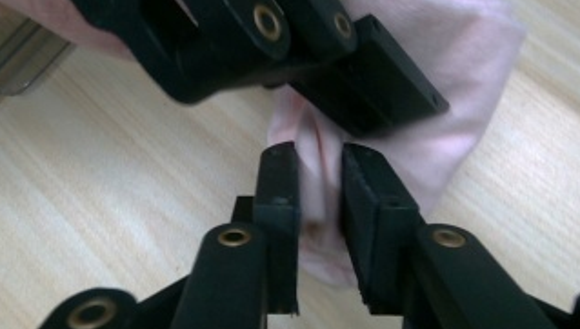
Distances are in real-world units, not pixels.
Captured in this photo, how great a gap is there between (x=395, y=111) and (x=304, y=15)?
0.110 feet

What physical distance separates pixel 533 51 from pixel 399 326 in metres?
0.102

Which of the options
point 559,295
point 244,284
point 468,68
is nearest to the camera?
point 244,284

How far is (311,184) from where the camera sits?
9.3cm

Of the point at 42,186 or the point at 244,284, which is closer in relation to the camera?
the point at 244,284

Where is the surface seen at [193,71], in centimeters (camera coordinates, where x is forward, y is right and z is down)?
(7.2, -1.8, -1.7)

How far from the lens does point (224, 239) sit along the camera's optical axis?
0.227 ft

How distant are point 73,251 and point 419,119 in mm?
119

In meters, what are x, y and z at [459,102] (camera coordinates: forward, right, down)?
(0.088, 0.038, -0.014)

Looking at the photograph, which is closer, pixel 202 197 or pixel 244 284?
pixel 244 284

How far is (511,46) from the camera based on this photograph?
87 mm

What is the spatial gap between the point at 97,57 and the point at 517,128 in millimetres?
151

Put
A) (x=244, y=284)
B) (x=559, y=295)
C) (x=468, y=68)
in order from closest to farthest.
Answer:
(x=244, y=284), (x=468, y=68), (x=559, y=295)

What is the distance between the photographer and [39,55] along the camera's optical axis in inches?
5.80

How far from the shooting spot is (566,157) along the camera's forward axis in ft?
0.417

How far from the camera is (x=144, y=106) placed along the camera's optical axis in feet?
0.463

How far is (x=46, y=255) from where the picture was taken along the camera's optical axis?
0.134 meters

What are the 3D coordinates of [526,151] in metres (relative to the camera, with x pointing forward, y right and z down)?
(0.128, 0.077, -0.004)

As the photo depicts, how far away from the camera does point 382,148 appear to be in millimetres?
99

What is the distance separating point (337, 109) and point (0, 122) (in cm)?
13.1

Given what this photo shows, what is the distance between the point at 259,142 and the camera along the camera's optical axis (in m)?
0.135

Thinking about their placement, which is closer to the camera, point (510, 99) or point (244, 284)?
point (244, 284)

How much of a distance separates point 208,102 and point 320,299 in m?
0.076
